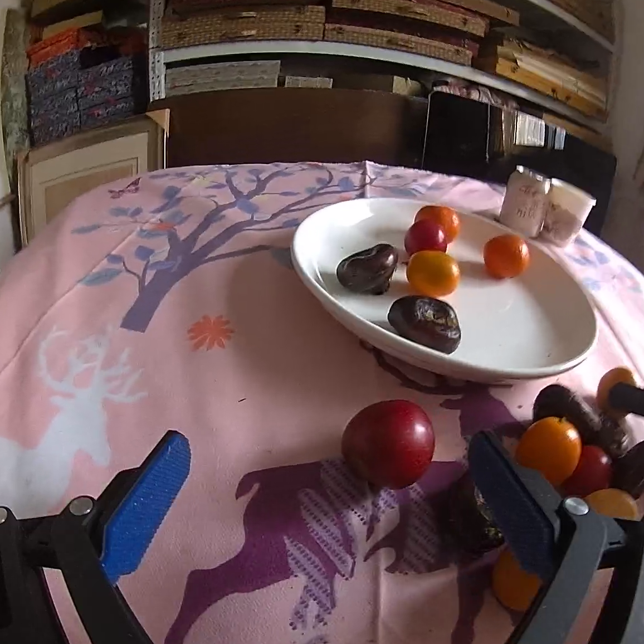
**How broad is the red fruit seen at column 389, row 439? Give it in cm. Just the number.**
3.8

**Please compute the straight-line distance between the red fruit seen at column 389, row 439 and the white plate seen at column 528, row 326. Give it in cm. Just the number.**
18.4

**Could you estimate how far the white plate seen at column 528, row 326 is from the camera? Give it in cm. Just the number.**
24.2

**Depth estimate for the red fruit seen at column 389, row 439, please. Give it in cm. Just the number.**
12.9

